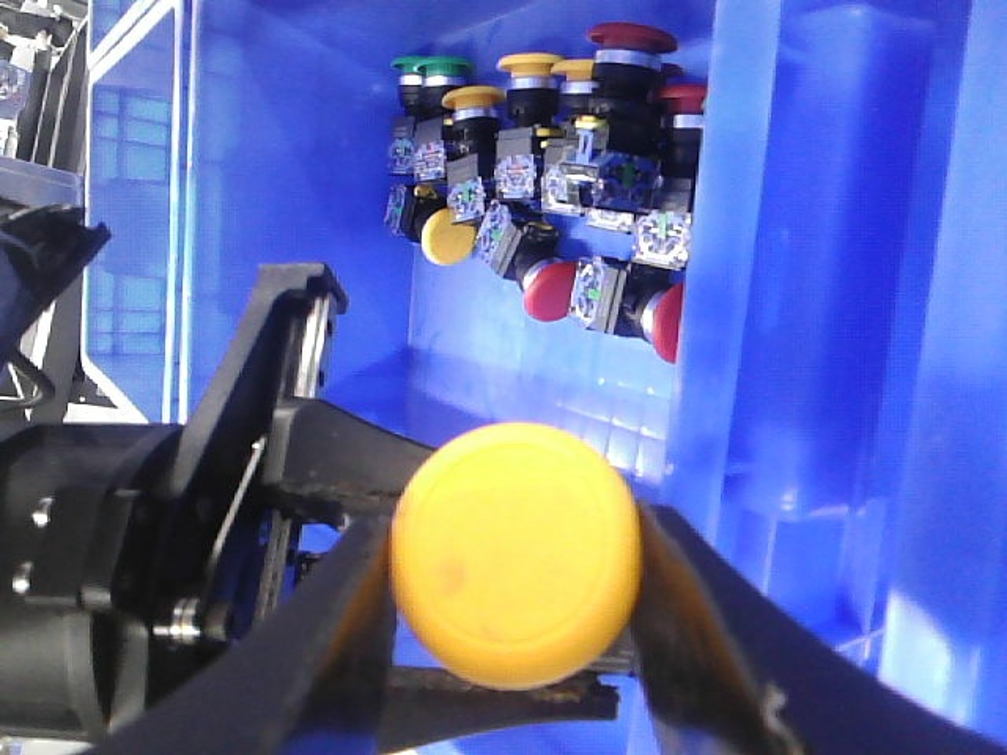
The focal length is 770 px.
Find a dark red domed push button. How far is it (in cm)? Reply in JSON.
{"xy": [546, 294], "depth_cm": 38.5}
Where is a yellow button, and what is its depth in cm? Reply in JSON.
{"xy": [515, 527], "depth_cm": 9.4}
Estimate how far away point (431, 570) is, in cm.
9.3
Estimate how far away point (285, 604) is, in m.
0.088
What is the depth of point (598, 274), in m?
0.352
